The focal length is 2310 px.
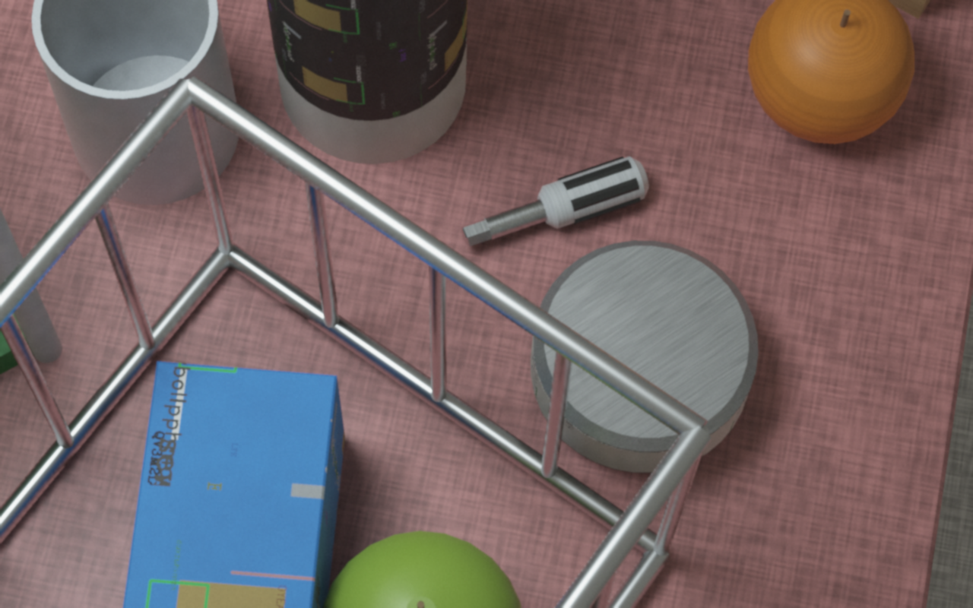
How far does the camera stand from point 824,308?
2.983 feet

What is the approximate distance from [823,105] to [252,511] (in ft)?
0.896

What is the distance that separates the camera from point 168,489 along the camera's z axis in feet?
2.639

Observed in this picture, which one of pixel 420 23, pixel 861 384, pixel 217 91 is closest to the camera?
pixel 217 91

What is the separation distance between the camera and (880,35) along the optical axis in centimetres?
88.8

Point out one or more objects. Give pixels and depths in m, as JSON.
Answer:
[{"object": "can", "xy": [655, 336], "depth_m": 0.866}]

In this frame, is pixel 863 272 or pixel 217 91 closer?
pixel 217 91

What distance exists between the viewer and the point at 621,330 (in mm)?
867

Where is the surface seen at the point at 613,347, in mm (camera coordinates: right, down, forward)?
(48, 16, 864)

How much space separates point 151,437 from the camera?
81.1 cm

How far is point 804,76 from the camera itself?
0.888 m

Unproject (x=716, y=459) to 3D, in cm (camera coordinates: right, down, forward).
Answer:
(8.8, 6.0, 88.6)

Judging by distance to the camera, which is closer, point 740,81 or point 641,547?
point 641,547

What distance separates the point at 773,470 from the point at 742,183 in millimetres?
121

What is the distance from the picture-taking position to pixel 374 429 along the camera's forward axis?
88.8cm

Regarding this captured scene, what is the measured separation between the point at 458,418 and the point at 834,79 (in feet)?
0.636

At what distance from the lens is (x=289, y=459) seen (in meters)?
0.809

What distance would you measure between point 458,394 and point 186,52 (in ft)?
0.590
